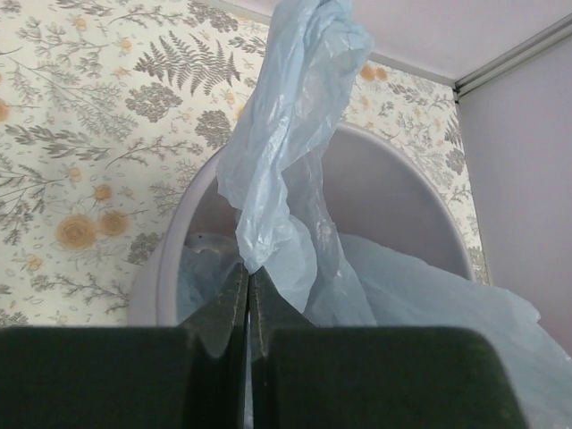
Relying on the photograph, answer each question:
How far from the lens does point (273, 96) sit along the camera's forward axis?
142mm

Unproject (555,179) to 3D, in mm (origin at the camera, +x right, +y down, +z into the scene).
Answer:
(501, -66, 751)

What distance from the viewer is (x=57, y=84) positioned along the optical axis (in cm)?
43.6

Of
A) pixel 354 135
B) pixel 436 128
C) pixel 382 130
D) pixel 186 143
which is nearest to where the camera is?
pixel 354 135

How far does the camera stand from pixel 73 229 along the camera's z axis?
1.337 feet

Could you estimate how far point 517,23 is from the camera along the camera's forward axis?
74.0 centimetres

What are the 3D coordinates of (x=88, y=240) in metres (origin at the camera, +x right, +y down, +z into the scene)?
(-0.221, 0.029, 0.412)

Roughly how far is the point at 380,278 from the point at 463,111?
798mm

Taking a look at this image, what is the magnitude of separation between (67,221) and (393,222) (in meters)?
0.341

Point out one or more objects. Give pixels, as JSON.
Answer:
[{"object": "bag", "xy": [288, 152]}]

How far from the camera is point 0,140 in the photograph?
15.35 inches

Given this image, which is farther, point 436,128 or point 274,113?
point 436,128

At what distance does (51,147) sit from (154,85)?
15.8cm

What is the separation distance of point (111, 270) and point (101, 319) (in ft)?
0.177

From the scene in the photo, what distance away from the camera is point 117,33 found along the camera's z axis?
19.35 inches

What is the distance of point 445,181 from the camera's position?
2.541 ft

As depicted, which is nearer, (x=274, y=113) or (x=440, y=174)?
(x=274, y=113)

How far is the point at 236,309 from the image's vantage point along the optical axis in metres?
0.094
